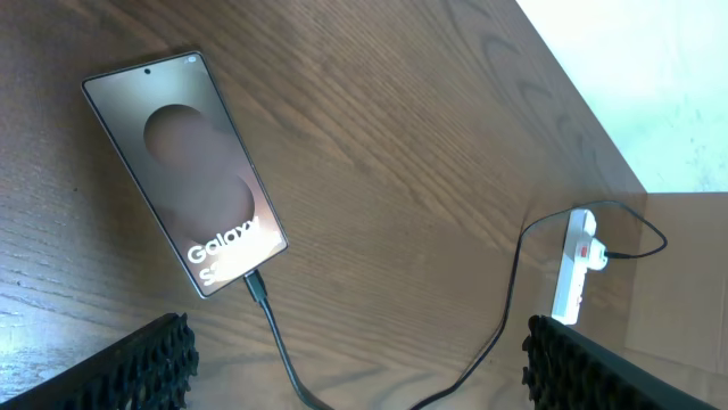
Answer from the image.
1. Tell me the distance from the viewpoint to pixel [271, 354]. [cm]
31.1 cm
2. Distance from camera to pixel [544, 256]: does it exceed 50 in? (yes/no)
no
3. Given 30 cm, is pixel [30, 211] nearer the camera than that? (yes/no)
yes
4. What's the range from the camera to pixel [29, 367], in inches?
8.4 in
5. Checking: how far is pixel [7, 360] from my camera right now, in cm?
20.7 cm
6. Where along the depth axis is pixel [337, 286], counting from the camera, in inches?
13.9 in
